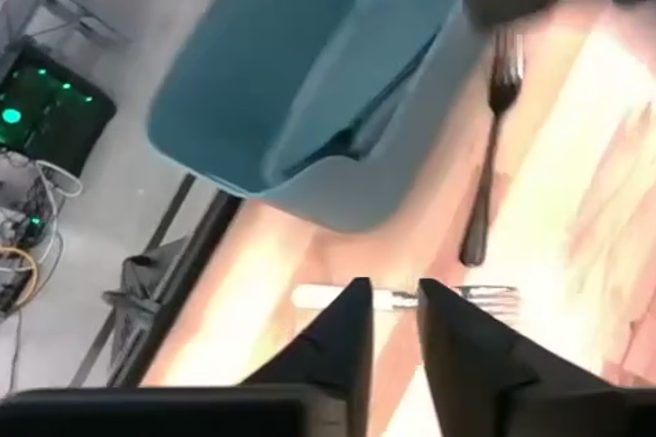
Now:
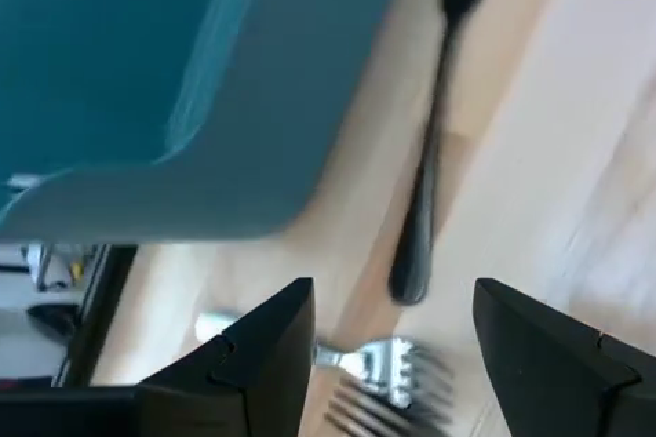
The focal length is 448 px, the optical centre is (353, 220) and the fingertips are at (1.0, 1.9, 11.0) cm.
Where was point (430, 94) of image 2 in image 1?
[485, 150]
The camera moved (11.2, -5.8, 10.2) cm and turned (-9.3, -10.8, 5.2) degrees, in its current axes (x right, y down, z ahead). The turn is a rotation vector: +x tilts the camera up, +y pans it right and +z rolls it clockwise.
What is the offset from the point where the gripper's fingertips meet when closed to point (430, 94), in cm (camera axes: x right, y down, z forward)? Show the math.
In image 1: (485, 150)
Lens distortion: small
With the camera's turn undone = (485, 150) rotated by (9.3, 10.8, -5.2) degrees = (580, 46)
Disparity in x = 580 - 430 = 150 px
Pixels from centre = 580 - 353 = 227 px
Depth = (focal length * move right - pixels from centre * move ahead) / disparity = (448 * 11.2 - 227 * 10.2) / 150 = (5017.6 - 2315.4) / 150 = 2702.2 / 150 = 18.0 cm
Right of the camera = (x - centre x) * depth / focal length = (430 - 353) * 18.0 / 448 = 3.1 cm
Down from the camera = (y - centre y) * depth / focal length = (94 - 220) * 18.0 / 448 = -5.1 cm
Offset = (right, down, depth) - fingertips = (3.1, -5.1, 18.0) - (1.0, 1.9, 11.0) = (2.1, -7.0, 7.0) cm
Between the fingers? no
